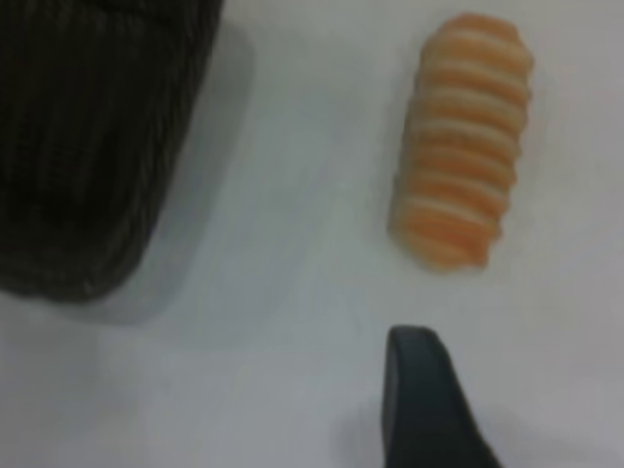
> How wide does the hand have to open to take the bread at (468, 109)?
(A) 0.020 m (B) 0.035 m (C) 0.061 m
(C) 0.061 m
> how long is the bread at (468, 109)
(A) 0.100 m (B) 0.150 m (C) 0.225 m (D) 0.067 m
(B) 0.150 m
